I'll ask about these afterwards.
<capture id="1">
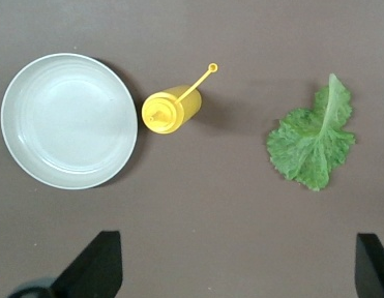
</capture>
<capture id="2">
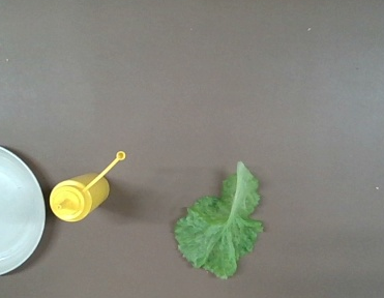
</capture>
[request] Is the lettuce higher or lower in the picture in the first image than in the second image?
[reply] Higher.
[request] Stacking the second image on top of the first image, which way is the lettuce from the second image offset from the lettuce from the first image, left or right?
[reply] Left.
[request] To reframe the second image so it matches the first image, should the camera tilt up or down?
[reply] Down.
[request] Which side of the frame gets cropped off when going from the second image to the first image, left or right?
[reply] Right.
